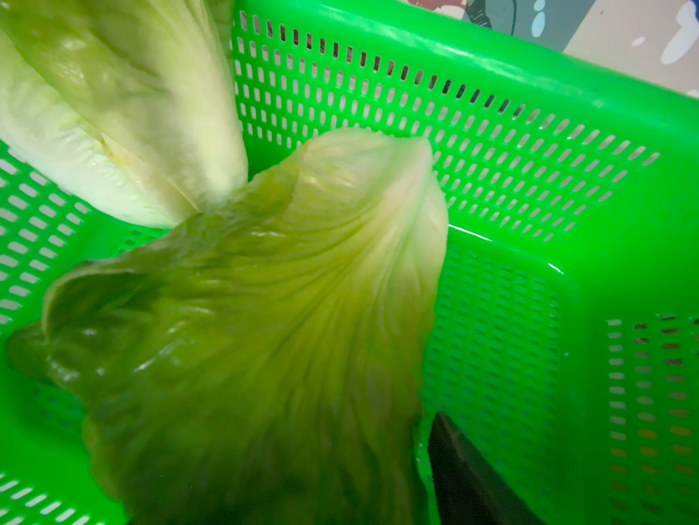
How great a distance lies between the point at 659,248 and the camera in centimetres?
16.2

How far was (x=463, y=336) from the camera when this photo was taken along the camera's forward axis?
0.187m

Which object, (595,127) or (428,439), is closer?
(428,439)

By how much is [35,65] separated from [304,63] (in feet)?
0.368

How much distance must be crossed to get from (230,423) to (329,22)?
0.165 m

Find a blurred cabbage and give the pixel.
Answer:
(257, 327)

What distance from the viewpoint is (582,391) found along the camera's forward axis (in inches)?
7.14

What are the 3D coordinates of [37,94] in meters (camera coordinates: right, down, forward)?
(-0.113, -0.057, 0.100)

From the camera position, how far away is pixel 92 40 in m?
0.087

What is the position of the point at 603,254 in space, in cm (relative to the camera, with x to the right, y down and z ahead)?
(15.1, -0.5, 18.4)

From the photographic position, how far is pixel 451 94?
152 millimetres

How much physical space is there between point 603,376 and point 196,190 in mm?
242

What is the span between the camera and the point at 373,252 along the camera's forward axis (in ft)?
0.355

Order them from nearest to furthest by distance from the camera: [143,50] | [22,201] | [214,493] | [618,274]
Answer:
1. [214,493]
2. [143,50]
3. [22,201]
4. [618,274]

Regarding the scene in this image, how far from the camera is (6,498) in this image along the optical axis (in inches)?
4.72

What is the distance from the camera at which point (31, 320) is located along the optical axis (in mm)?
152

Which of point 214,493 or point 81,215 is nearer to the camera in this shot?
point 214,493

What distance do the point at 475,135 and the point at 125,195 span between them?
0.184 m
